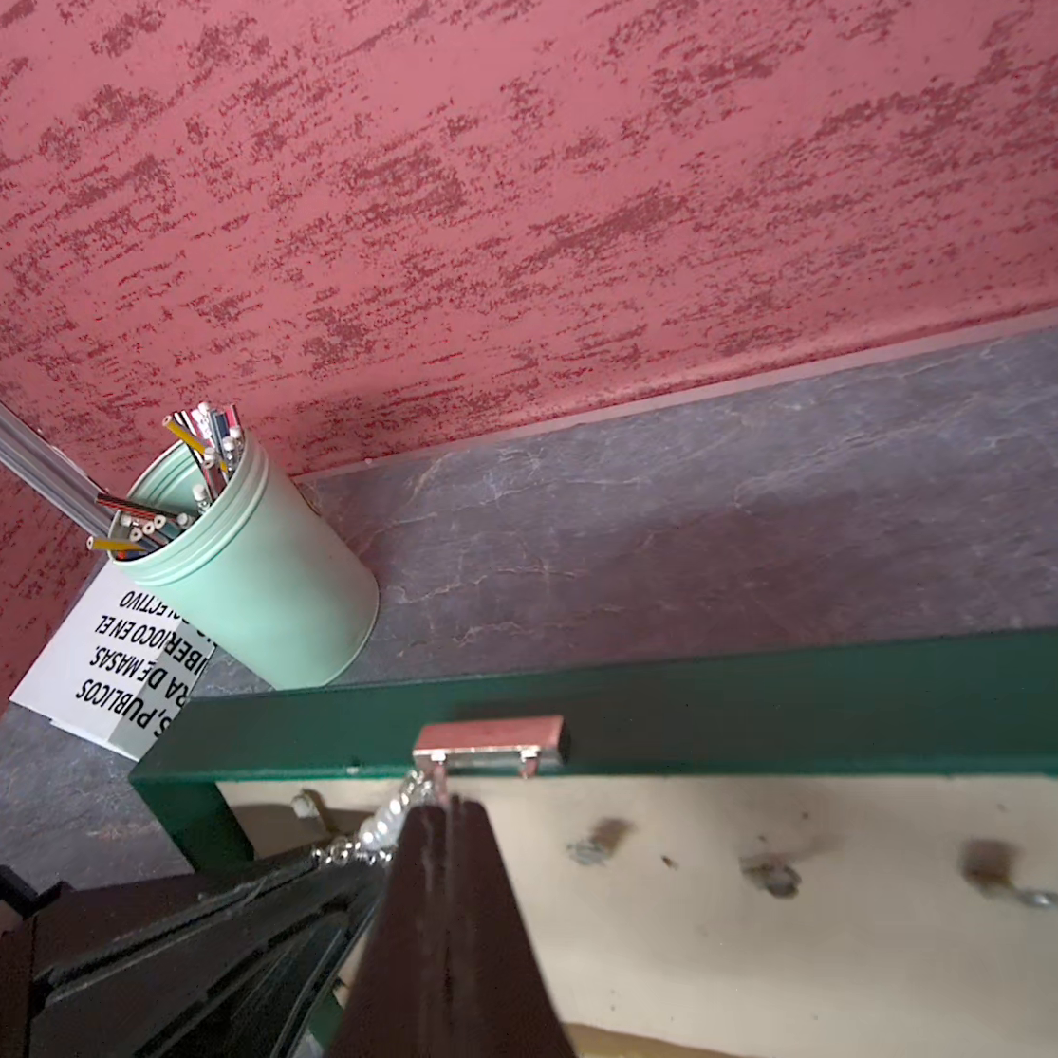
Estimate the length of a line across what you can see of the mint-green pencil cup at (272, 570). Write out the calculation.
Actual size: about 18.4 cm
Opposite edges: (143, 473), (365, 641)
Size in pixels = sqrt((365 - 143)^2 + (641 - 473)^2) = 278 px
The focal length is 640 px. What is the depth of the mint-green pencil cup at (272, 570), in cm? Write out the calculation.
Distance = focal length * actual size / size in pixels = 640 * 18.4 / 278 = 42.4 cm
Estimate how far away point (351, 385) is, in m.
0.565
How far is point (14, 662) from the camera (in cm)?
69.6
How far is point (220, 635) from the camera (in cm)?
41.2
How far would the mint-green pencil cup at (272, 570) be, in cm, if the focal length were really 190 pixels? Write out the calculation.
Distance = focal length * actual size / size in pixels = 190 * 18.4 / 278 = 12.6 cm
